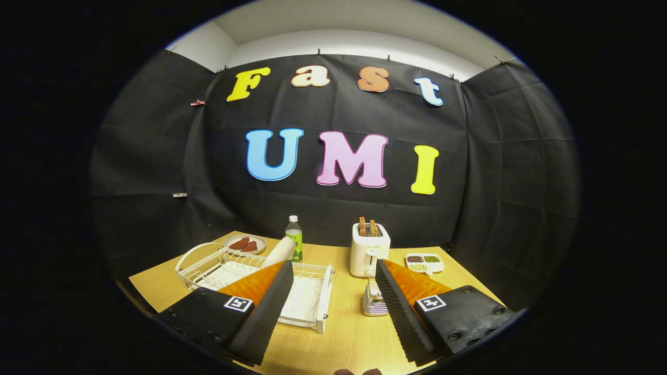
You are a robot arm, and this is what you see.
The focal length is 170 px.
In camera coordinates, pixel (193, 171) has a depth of 76.8 centimetres.
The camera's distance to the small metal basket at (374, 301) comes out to 30.7 centimetres.
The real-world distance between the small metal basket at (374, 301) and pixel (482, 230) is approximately 88.7 centimetres.
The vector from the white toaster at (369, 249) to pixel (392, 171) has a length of 50.8 centimetres.
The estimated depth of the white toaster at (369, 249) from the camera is 48.8 centimetres.
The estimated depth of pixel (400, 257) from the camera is 67.5 centimetres.
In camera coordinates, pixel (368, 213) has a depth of 84.6 centimetres.
